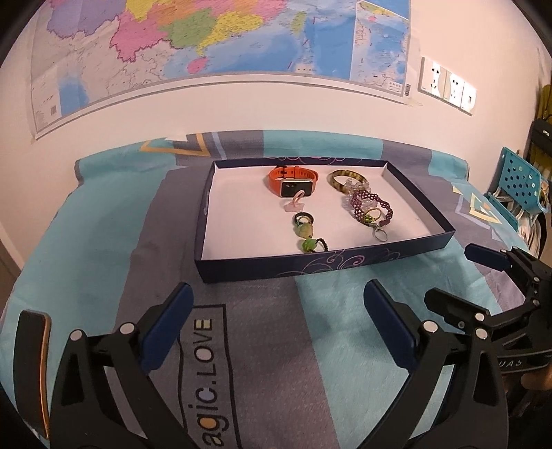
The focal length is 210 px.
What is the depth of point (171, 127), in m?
0.335
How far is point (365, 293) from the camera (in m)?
0.108
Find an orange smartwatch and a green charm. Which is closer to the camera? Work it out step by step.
Orange smartwatch: at (286, 181), depth ≈ 26.2 cm
Green charm: at (309, 244), depth ≈ 20.4 cm
Depths: 20.4 < 26.2
Answer: green charm
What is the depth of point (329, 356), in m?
0.133
